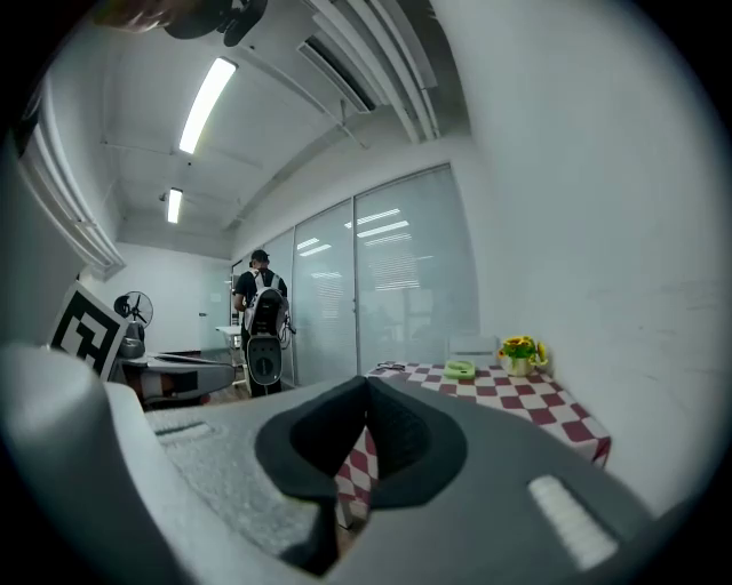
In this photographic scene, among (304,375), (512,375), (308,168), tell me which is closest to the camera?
(512,375)

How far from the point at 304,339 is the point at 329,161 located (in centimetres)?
254.8

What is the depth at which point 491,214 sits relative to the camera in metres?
1.092

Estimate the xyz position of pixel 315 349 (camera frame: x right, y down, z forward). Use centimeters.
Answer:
(-63.4, 68.1, 197.1)

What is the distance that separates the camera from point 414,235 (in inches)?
56.93

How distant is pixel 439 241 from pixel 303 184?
7.799 feet

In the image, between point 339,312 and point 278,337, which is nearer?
point 278,337

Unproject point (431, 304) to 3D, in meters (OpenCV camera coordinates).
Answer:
(0.510, 0.095, 1.324)

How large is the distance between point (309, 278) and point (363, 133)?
2147mm

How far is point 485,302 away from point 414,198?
1101 mm

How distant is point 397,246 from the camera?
152.6 centimetres

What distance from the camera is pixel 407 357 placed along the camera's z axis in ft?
4.550

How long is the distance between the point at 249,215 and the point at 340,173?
10.068ft

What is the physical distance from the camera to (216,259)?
143.37 inches

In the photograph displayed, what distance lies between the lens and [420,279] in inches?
54.77

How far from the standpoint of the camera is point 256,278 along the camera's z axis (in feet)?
4.395

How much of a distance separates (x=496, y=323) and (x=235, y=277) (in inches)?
204.81

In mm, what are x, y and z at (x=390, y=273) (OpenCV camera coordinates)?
(206, -172, 1541)

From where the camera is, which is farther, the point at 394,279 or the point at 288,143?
the point at 288,143

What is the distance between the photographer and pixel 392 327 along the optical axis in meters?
1.487

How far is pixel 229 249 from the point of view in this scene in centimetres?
403.2

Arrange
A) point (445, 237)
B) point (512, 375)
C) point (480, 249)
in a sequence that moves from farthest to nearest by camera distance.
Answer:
point (445, 237), point (480, 249), point (512, 375)
